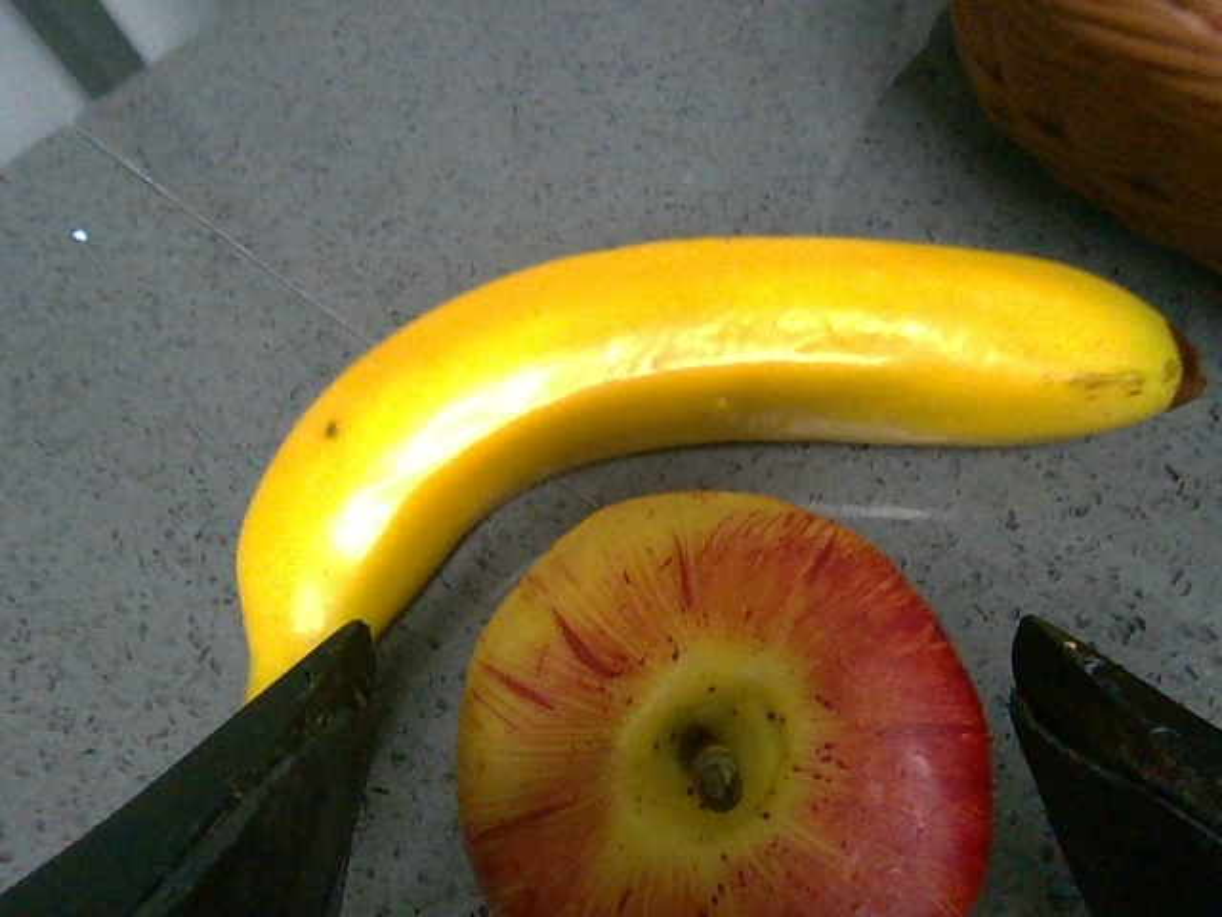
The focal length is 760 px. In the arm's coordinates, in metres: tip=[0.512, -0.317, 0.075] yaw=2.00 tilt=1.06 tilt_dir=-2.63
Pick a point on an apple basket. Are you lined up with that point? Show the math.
Apple basket: at (1104, 86)
Going straight down, the gripper lands at: (677, 629)
Gap right in the image ≈ 0.083 m
Gap up in the image ≈ 0.102 m
Image right, in the arm's axes = (cos(yaw), sin(yaw)) = (cos(2.00), sin(2.00)) = (-0.416, 0.909)
Image up, in the arm's axes = (-sin(yaw), cos(yaw)) = (-0.909, -0.416)
Move = gap right * image right + gap up * image up = 0.083 * (-0.416, 0.909) + 0.102 * (-0.909, -0.416) = (-0.127, 0.033) m
New position = tip + move = (0.512, -0.317) + (-0.127, 0.033) = (0.385, -0.284) m
Length of the move = sqrt((-0.127)^2 + 0.033^2) = 0.131 m
Lined up (within 0.02 m)? 0.131 >= 0.02, so no
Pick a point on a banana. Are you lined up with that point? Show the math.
Banana: at (684, 342)
Going straight down, the gripper lands at: (677, 629)
Gap right in the image ≈ 0.002 m
Gap up in the image ≈ 0.057 m
Image right, in the arm's axes = (cos(yaw), sin(yaw)) = (cos(2.00), sin(2.00)) = (-0.416, 0.909)
Image up, in the arm's axes = (-sin(yaw), cos(yaw)) = (-0.909, -0.416)
Move = gap right * image right + gap up * image up = 0.002 * (-0.416, 0.909) + 0.057 * (-0.909, -0.416) = (-0.053, -0.022) m
New position = tip + move = (0.512, -0.317) + (-0.053, -0.022) = (0.459, -0.339) m
Length of the move = sqrt((-0.053)^2 + (-0.022)^2) = 0.057 m
Lined up (within 0.02 m)? 0.057 >= 0.02, so no
